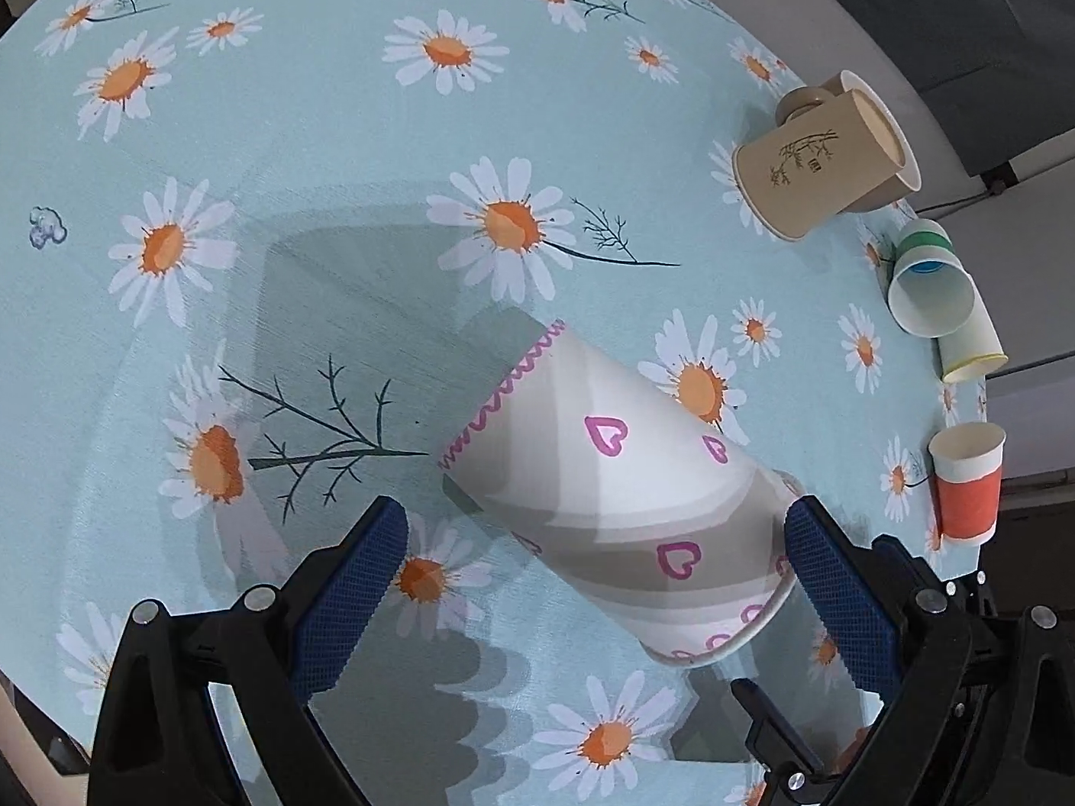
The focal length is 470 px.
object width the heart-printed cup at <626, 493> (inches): 2
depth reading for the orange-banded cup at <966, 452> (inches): 11
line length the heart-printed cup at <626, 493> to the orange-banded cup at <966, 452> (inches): 13
